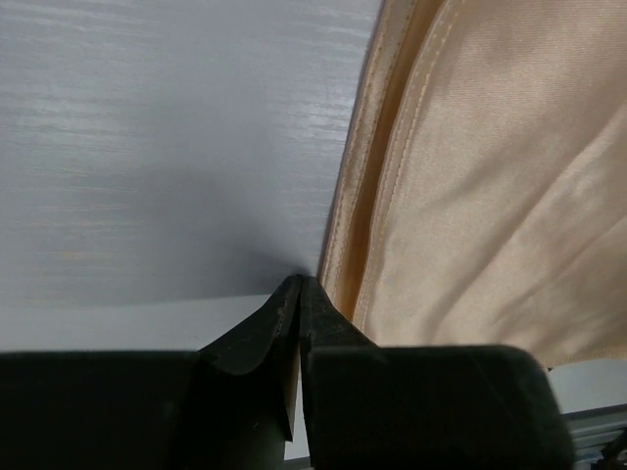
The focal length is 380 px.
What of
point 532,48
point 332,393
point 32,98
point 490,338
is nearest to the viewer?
point 332,393

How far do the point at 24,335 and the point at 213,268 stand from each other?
70 millimetres

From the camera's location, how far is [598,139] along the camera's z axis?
0.452 feet

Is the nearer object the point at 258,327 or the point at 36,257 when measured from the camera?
the point at 258,327

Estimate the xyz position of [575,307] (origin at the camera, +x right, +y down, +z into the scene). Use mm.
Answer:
(139, 36, 203)

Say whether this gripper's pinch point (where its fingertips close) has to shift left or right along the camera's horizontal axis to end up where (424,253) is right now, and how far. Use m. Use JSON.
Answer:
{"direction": "right", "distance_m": 0.049}

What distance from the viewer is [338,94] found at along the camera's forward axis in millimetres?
108

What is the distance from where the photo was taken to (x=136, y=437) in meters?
0.030

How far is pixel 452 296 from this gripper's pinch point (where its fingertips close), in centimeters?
7.3

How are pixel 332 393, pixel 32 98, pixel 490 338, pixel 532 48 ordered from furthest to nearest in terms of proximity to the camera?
pixel 490 338 → pixel 532 48 → pixel 32 98 → pixel 332 393

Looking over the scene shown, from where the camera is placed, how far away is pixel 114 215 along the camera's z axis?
0.115 meters

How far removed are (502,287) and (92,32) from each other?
7.18 inches

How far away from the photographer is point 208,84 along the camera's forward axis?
0.325 ft

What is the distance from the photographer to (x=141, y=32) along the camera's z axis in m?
0.089

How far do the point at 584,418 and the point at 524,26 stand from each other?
1.140ft

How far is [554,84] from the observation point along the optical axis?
0.120m

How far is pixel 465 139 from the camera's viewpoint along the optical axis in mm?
125

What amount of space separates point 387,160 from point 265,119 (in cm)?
4.1

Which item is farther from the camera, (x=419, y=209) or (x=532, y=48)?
(x=419, y=209)

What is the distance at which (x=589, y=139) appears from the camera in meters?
0.137

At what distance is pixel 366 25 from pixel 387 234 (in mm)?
70

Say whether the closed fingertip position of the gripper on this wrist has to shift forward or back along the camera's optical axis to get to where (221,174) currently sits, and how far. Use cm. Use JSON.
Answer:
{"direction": "back", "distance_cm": 3.4}

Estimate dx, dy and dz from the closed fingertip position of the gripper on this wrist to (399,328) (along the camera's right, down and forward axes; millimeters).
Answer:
(44, 25, 29)

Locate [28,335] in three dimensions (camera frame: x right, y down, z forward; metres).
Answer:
(-0.102, 0.034, 0.134)

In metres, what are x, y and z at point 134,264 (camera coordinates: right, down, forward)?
(-0.061, 0.008, 0.127)

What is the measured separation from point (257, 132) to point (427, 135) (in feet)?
0.177

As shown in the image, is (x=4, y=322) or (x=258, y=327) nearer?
(x=258, y=327)
